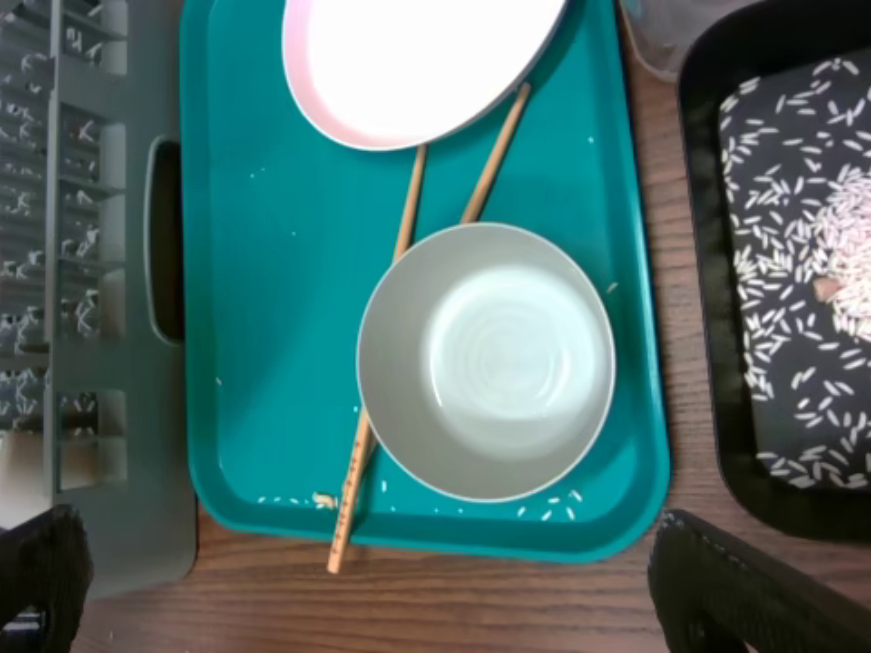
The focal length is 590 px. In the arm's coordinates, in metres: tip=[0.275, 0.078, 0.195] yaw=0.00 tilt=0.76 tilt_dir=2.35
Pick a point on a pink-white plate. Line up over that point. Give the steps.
Pink-white plate: at (401, 66)
Going straight down, the gripper lands at: (620, 437)
Error right in the picture ≈ -0.111 m
Error up in the picture ≈ 0.203 m
Picture right, in the arm's axes = (cos(yaw), sin(yaw)) = (cos(0.00), sin(0.00)) = (1.000, 0.000)
Picture up, in the arm's axes = (-sin(yaw), cos(yaw)) = (0.000, 1.000)
Move = error right * picture right + error up * picture up = -0.111 * (1.000, 0.000) + 0.203 * (0.000, 1.000) = (-0.111, 0.203) m
New position = tip + move = (0.275, 0.078) + (-0.111, 0.203) = (0.164, 0.281) m
Length of the move = sqrt((-0.111)^2 + 0.203^2) = 0.231 m
Lined up to begin with (within 0.02 m)? 0.231 >= 0.02, so no
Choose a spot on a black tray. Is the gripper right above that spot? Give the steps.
Black tray: at (781, 35)
Going straight down, the gripper lands at: (620, 437)
Error right in the picture ≈ 0.066 m
Error up in the picture ≈ 0.153 m
Picture right, in the arm's axes = (cos(yaw), sin(yaw)) = (cos(0.00), sin(0.00)) = (1.000, 0.000)
Picture up, in the arm's axes = (-sin(yaw), cos(yaw)) = (0.000, 1.000)
Move = error right * picture right + error up * picture up = 0.066 * (1.000, 0.000) + 0.153 * (0.000, 1.000) = (0.066, 0.153) m
New position = tip + move = (0.275, 0.078) + (0.066, 0.153) = (0.341, 0.231) m
Length of the move = sqrt(0.066^2 + 0.153^2) = 0.167 m
Lined up (within 0.02 m)? 0.167 >= 0.02, so no
